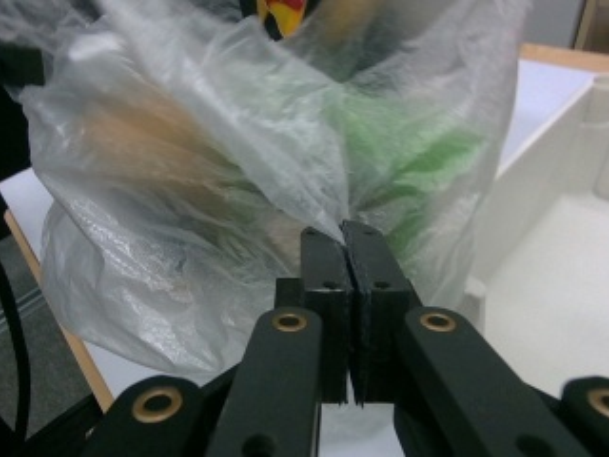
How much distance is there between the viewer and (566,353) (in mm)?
210

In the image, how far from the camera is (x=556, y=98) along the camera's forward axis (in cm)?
38.4

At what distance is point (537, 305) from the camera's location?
23.3 centimetres

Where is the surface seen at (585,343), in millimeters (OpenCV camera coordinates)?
(145, 59, 213)

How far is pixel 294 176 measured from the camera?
13.1cm

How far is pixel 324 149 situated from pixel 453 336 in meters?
0.086

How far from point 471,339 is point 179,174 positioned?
13.2 centimetres

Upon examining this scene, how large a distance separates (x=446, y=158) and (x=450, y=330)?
99mm

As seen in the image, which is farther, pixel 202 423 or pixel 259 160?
pixel 259 160

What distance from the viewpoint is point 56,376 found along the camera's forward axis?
3.397 ft

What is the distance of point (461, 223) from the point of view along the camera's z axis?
14.9 centimetres

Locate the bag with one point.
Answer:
[185,191]

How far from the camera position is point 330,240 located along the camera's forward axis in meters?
0.110

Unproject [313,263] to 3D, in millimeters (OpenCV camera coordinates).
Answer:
(2, 8, 91)

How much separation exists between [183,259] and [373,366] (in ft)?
0.378

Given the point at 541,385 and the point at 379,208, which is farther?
the point at 541,385

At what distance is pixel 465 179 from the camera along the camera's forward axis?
6.03 inches

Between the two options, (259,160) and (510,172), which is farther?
(510,172)
